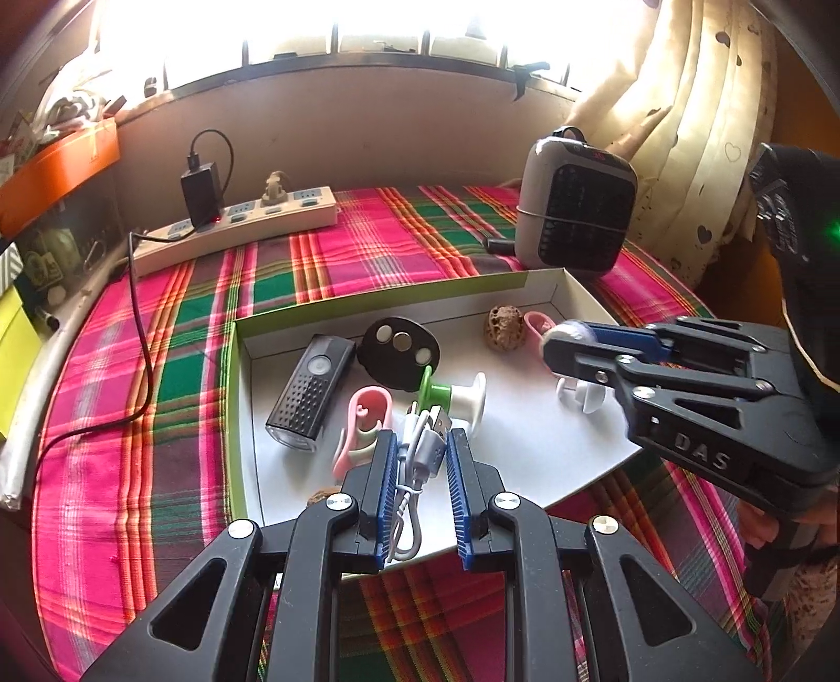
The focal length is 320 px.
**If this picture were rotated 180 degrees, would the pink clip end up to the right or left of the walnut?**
right

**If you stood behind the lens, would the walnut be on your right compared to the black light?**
yes

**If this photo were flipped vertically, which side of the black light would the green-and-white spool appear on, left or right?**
right

